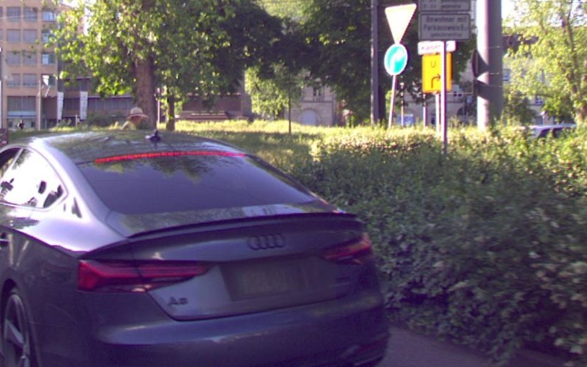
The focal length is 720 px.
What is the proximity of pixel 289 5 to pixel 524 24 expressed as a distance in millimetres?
24439

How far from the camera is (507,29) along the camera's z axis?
6010 cm

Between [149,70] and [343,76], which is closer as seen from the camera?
[149,70]

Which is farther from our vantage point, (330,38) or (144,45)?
(330,38)

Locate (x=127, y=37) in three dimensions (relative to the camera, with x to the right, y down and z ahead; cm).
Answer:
(-666, -570, 2803)

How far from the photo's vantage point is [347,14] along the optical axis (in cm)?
3489

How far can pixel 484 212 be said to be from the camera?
5.49 m

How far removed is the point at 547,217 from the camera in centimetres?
466

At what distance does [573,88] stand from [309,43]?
104 ft

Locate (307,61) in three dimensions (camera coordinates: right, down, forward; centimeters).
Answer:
(71, -605, 3674)

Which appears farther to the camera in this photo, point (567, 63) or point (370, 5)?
point (567, 63)

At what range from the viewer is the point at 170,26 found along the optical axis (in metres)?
28.2

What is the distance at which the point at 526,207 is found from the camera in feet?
15.5

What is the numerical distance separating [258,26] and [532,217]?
105ft

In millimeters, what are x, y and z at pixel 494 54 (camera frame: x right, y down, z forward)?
(3892, -2494, 14663)

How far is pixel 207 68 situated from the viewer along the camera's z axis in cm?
3143

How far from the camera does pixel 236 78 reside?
3570 centimetres

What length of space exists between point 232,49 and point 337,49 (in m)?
5.26

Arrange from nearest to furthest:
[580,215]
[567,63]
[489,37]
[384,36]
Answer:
[580,215]
[384,36]
[489,37]
[567,63]

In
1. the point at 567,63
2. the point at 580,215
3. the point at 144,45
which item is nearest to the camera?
the point at 580,215

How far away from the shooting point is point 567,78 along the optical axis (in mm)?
61989

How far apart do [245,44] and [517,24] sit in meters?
29.9

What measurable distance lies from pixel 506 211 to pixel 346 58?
29663mm
